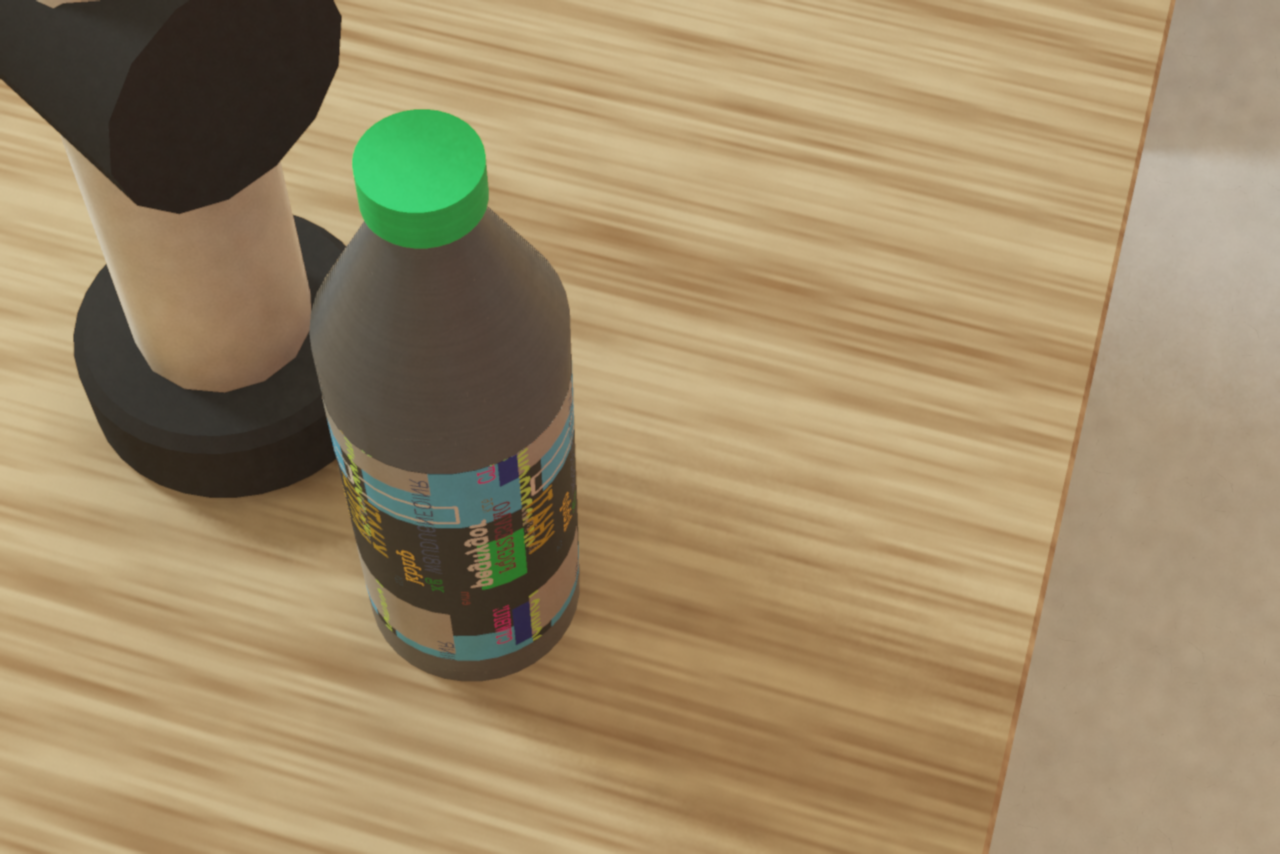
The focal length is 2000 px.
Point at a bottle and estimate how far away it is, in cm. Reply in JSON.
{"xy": [450, 407], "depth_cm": 48.0}
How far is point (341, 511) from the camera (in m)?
0.64
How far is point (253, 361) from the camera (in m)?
0.61
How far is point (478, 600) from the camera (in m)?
0.56
